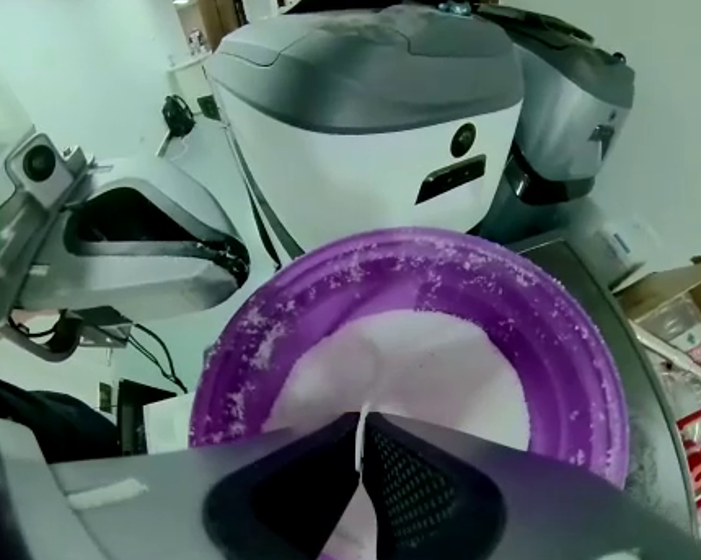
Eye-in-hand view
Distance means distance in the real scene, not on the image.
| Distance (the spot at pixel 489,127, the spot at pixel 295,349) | 16.2 in |
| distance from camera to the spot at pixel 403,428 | 3.4 in |
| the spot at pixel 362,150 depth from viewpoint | 10.9 in |
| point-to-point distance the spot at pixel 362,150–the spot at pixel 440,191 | 6.3 in |
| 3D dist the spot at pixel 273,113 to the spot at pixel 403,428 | 12.6 in |
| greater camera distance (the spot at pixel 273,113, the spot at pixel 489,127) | the spot at pixel 489,127 |
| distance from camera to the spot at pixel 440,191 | 14.5 in |
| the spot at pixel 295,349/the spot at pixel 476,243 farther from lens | the spot at pixel 295,349 |
